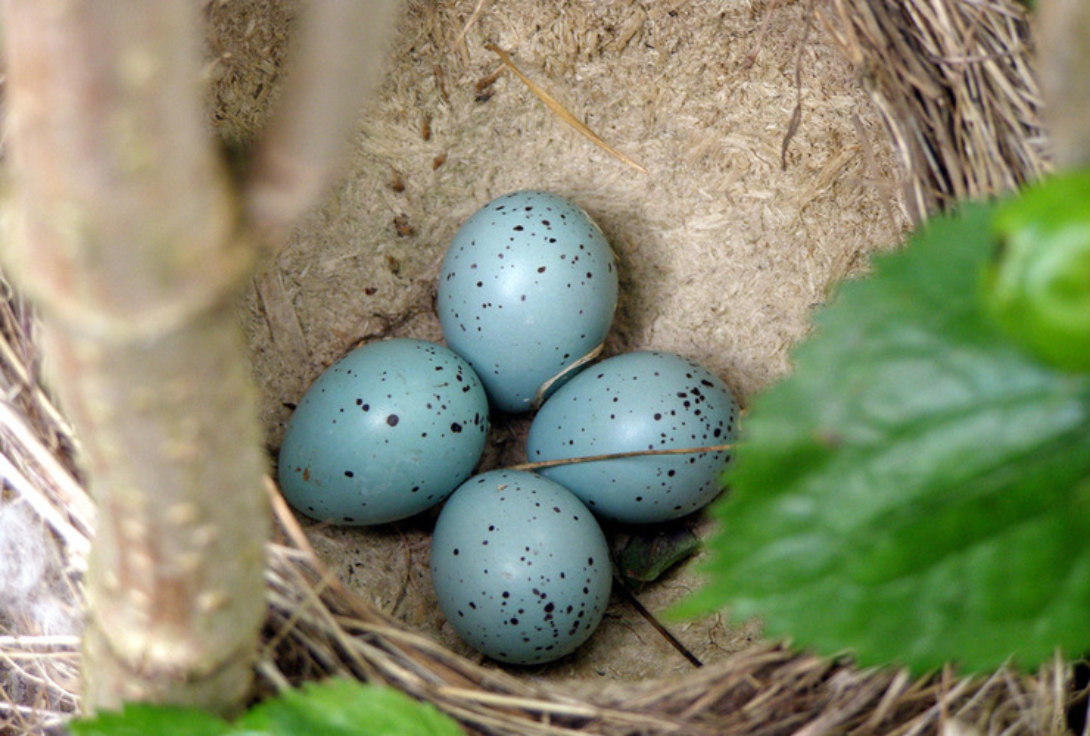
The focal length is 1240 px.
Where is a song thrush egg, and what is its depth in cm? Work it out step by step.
Pixel: (528, 293)
Edge pixels: (507, 411), (542, 193)
Span in pixels = sqrt((542 - 507)^2 + (411 - 193)^2) = 221 px
Actual span: about 2.6 cm
Distance = focal length * actual span / span in pixels = 1240 * 2.6 / 221 = 14.6 cm
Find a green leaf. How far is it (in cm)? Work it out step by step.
Pixel: (654, 552)
Edge pixels: (619, 570), (694, 533)
Span in pixels = sqrt((694 - 619)^2 + (570 - 533)^2) = 84 px
Actual span: about 1.0 cm
Distance = focal length * actual span / span in pixels = 1240 * 1.0 / 84 = 14.8 cm
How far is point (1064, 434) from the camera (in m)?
0.086
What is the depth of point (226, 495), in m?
0.086
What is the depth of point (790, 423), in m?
0.086
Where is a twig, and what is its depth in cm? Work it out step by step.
Pixel: (619, 457)
Edge pixels: (507, 468), (731, 445)
Span in pixels = sqrt((731 - 507)^2 + (468 - 445)^2) = 225 px
Actual span: about 2.5 cm
Distance = focal length * actual span / span in pixels = 1240 * 2.5 / 225 = 13.8 cm
